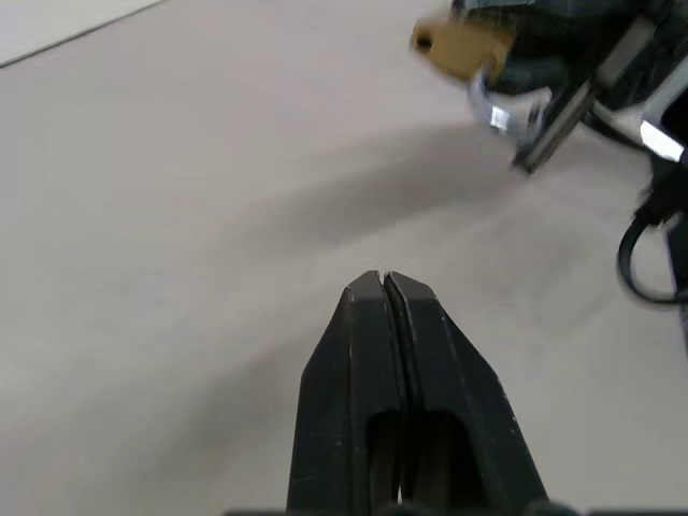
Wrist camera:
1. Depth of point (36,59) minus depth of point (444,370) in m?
0.161
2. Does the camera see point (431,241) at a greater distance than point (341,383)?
Yes
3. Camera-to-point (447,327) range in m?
0.072
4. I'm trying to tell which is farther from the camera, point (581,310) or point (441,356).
point (581,310)
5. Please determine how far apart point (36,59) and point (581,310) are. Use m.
0.323
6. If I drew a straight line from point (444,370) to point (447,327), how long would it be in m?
0.010
